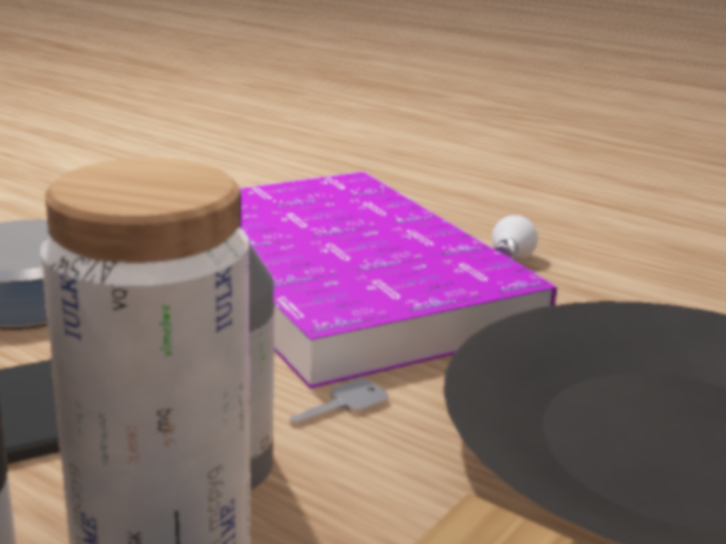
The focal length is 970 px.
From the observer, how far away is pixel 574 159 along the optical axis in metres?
0.850

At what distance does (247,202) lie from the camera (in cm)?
63.6

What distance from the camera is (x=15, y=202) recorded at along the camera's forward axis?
69.9cm

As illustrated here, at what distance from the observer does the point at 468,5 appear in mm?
1669

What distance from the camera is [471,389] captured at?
44.6 cm

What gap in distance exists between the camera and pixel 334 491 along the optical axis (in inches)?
15.82

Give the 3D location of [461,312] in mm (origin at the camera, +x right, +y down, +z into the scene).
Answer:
(51, 21, 508)

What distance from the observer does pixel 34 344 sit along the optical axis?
19.89 inches

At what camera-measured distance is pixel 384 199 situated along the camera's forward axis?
652 mm
